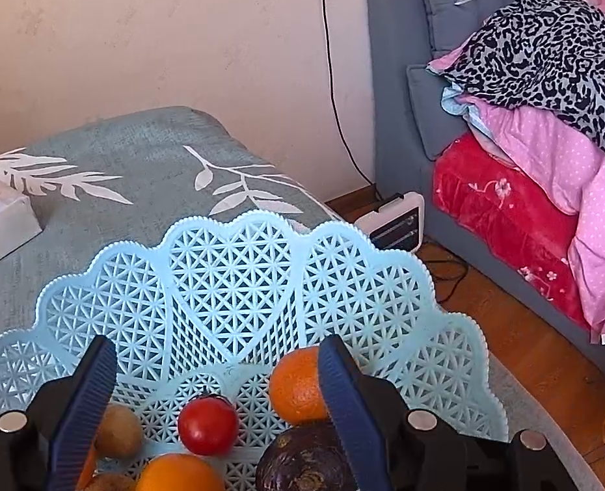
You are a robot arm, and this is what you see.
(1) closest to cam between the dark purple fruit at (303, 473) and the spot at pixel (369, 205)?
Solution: the dark purple fruit at (303, 473)
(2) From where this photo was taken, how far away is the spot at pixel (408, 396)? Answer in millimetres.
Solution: 157 millimetres
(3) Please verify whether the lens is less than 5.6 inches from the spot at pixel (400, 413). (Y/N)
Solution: Y
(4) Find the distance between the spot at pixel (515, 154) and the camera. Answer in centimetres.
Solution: 109.7 centimetres
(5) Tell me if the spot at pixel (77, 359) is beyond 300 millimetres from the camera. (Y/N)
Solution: N
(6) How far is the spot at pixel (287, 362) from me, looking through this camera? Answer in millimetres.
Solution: 161 millimetres
